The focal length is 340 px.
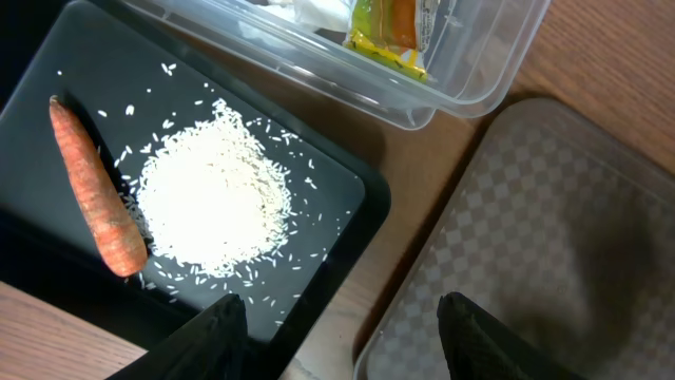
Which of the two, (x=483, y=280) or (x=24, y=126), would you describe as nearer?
(x=24, y=126)

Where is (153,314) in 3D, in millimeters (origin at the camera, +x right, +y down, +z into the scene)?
(-143, 94, 259)

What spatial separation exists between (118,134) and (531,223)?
334 millimetres

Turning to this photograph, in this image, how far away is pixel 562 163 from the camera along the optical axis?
0.289 m

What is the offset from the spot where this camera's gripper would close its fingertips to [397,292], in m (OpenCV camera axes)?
(0.049, 0.052, 0.192)

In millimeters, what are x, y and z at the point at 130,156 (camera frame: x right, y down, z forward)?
(-153, -25, 248)

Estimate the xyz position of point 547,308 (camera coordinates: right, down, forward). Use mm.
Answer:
(187, 107, 306)

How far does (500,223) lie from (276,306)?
0.199 meters

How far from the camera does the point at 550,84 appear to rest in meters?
0.280

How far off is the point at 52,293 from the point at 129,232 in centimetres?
6.4

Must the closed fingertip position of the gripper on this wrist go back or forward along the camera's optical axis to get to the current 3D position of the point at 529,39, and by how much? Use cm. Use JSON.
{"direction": "forward", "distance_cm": 7.1}

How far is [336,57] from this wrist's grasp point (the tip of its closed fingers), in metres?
0.117

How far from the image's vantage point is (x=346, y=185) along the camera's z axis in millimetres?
269

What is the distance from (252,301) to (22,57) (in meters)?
0.234

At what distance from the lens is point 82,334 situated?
0.874 feet

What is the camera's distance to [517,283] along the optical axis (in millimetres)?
299

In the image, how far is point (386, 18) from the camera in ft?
0.672

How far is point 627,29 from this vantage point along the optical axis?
281 mm

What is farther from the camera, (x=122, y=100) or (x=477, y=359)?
(x=122, y=100)

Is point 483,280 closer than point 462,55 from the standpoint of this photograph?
No

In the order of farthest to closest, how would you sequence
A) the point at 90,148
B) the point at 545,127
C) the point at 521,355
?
1. the point at 545,127
2. the point at 90,148
3. the point at 521,355

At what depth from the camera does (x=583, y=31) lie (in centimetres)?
27.7

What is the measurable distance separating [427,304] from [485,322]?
23.3cm

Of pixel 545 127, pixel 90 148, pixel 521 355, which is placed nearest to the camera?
pixel 521 355

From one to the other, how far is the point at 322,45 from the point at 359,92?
0.315ft

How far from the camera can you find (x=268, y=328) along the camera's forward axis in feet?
0.914

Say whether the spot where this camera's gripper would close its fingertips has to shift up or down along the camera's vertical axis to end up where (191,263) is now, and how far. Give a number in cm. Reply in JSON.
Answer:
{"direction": "down", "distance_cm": 2.2}
